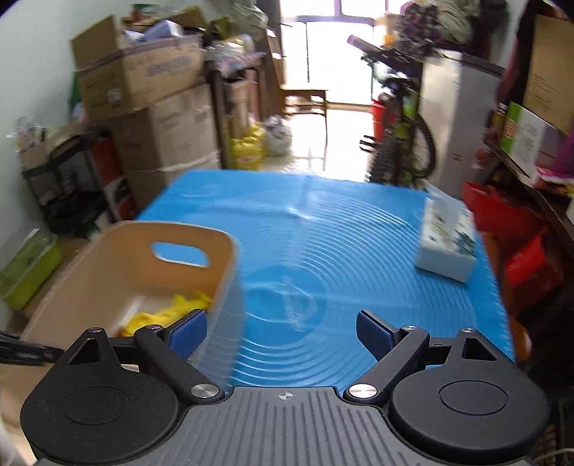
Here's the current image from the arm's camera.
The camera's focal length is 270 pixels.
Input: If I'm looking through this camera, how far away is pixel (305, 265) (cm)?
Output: 39.0 centimeters.
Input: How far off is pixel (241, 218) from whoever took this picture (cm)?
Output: 48.1 centimeters.
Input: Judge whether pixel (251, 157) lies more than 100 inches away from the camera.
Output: No.
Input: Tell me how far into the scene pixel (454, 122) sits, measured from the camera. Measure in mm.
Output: 1017 millimeters.
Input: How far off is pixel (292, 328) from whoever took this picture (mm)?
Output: 315 millimeters.
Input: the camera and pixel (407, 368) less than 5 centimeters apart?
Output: No.
